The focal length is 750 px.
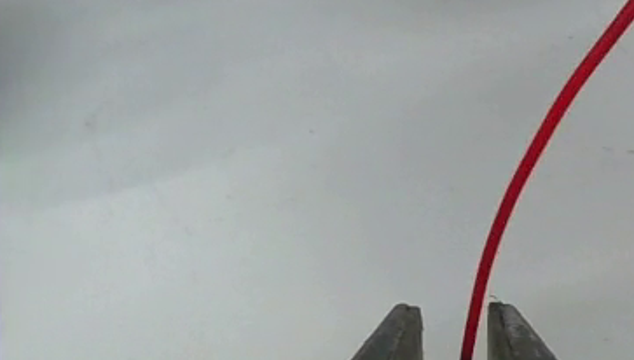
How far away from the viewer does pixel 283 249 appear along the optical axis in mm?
320

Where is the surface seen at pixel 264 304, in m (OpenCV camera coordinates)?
(-0.020, 0.050, 0.305)

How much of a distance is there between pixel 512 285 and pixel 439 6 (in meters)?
0.168

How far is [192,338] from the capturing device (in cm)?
30.2

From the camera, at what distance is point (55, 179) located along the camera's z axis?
36.2cm

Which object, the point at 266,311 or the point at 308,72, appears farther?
the point at 308,72

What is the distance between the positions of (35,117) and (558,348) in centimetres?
26.6

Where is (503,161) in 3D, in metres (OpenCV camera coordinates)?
(0.084, -0.008, 0.328)

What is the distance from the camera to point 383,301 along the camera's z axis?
29.7 centimetres

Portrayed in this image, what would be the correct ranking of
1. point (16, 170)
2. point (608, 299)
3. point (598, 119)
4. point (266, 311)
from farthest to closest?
point (16, 170) → point (598, 119) → point (266, 311) → point (608, 299)

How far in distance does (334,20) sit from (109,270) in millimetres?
167

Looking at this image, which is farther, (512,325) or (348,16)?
(348,16)

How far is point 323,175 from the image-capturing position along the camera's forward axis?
0.339 metres

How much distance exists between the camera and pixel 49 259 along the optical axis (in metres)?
0.336

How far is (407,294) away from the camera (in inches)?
11.69

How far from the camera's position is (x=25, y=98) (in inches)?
15.59

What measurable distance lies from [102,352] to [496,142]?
0.186m

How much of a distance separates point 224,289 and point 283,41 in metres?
0.141

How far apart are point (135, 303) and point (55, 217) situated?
61 millimetres

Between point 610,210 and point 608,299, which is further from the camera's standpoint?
point 610,210

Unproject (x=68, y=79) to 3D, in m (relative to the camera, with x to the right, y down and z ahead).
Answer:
(-0.118, -0.048, 0.400)

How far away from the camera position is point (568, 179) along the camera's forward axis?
317mm

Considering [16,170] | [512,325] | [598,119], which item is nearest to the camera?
[512,325]
